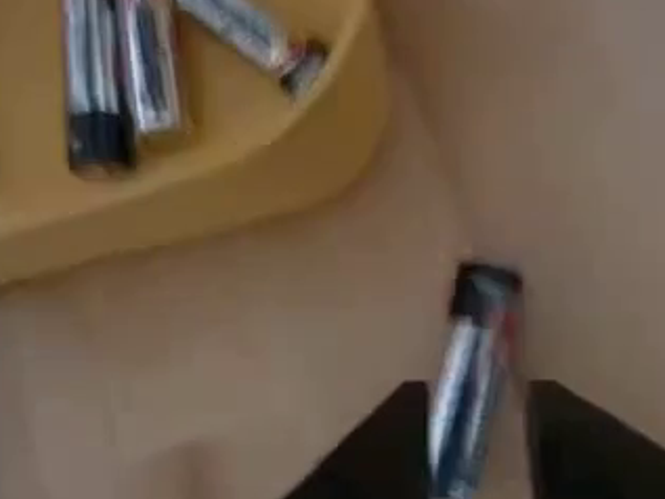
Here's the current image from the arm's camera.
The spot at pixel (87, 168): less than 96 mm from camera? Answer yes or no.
no
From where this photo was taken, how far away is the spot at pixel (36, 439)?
roughly 173 mm
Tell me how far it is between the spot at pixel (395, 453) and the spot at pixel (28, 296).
roughly 135 mm
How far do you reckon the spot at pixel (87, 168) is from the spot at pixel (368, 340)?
roughly 79 mm
